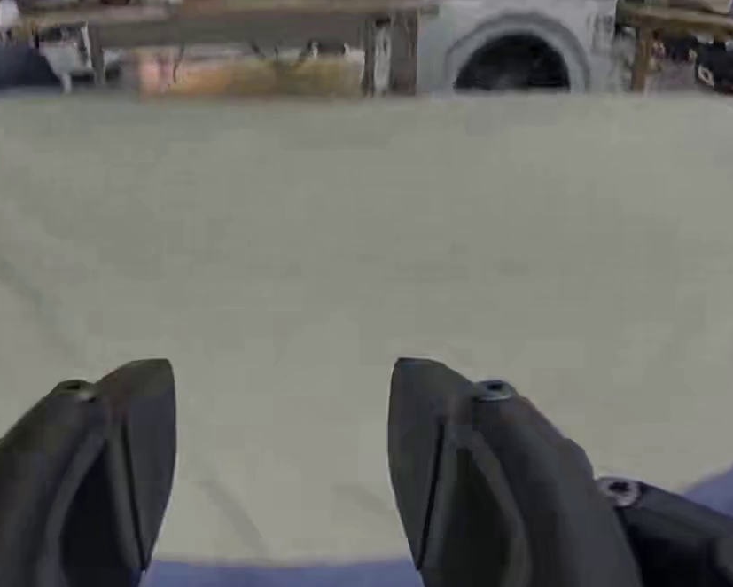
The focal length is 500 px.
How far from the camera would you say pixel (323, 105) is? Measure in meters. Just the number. 0.816
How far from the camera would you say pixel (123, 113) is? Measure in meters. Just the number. 0.730
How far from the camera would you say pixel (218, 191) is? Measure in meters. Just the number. 0.531
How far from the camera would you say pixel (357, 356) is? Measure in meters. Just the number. 0.348
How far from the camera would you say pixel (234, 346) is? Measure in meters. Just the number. 0.346
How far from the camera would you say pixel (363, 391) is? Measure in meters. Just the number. 0.324
